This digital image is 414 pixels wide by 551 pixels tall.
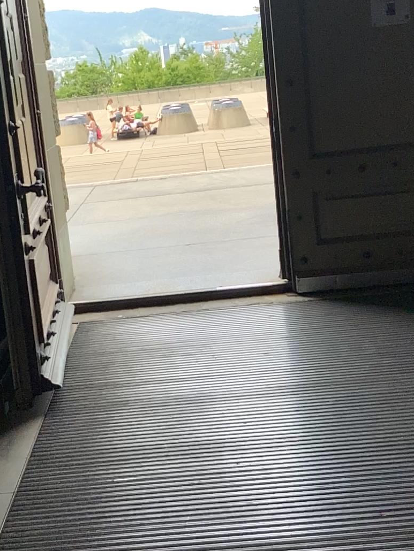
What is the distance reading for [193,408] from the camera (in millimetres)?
3607

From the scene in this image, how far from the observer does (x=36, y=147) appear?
478 centimetres

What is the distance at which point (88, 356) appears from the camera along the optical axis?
4.30 m

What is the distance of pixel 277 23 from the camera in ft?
15.4

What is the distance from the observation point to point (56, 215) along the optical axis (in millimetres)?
4874

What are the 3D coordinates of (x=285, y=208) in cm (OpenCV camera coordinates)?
(45, -39, 494)

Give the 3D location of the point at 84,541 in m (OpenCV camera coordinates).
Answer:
(-0.38, 0.82, 2.70)

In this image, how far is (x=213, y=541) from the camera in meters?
2.66

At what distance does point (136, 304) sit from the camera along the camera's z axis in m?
4.98

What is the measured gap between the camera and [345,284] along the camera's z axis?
5.01 metres

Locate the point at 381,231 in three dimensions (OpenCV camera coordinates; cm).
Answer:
(100, -25, 498)

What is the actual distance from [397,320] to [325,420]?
4.04 feet

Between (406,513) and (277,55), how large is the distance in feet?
9.20

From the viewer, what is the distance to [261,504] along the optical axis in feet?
9.29
